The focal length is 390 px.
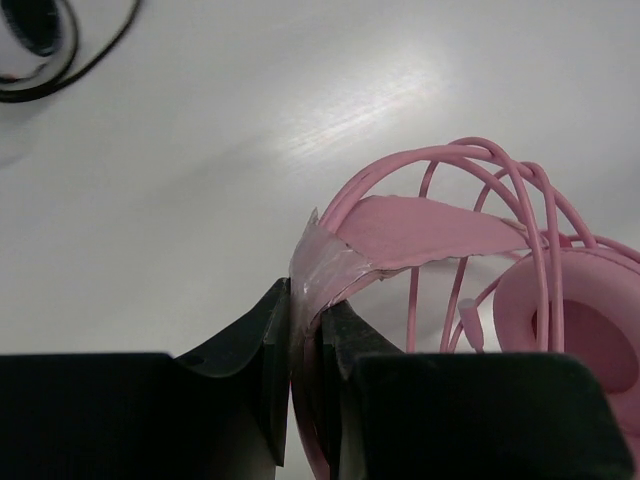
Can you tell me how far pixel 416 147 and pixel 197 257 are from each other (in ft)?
0.70

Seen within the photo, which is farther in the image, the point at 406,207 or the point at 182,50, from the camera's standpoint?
the point at 182,50

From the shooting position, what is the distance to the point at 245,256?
13.26 inches

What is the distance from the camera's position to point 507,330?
22.3cm

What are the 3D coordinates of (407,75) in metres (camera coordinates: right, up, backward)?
(0.075, 0.152, -0.347)

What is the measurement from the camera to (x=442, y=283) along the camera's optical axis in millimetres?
345

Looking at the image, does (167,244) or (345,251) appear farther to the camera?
(167,244)

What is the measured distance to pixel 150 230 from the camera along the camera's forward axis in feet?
1.09

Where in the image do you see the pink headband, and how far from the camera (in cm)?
(421, 228), 14.9 cm

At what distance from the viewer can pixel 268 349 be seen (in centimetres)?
8.3

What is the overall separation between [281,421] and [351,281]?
4.4cm

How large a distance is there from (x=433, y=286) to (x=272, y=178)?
0.17 m

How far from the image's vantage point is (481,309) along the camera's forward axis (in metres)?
0.34

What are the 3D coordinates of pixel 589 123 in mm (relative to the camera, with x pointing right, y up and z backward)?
(244, 112, -355)

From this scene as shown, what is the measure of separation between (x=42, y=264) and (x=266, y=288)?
19.0 centimetres

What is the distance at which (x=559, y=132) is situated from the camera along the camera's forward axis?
35.3 centimetres

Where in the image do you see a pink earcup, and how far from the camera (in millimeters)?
(570, 320), 198 millimeters

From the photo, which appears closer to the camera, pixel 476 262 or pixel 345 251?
pixel 345 251

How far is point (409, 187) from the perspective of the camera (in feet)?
1.13
